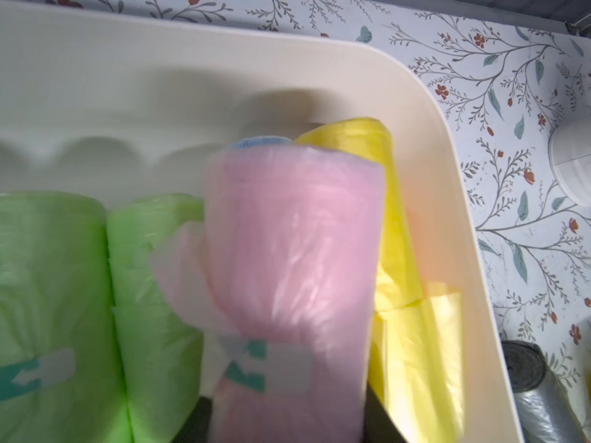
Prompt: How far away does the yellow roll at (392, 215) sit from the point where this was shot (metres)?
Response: 0.098 metres

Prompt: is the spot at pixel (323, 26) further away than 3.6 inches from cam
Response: yep

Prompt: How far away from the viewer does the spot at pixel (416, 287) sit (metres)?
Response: 0.097 metres

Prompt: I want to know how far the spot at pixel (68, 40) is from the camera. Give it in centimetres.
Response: 8.5 centimetres

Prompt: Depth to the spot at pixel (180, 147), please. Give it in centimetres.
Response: 14.9 centimetres

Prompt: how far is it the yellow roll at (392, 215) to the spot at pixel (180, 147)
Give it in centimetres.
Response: 12.5 centimetres

